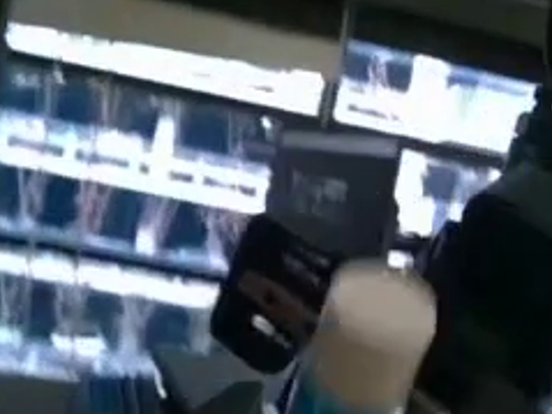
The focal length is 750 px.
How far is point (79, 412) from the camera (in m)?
1.281
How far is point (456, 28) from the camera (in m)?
3.620
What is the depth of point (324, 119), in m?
3.653
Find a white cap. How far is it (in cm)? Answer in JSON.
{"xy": [377, 320], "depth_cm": 14.1}
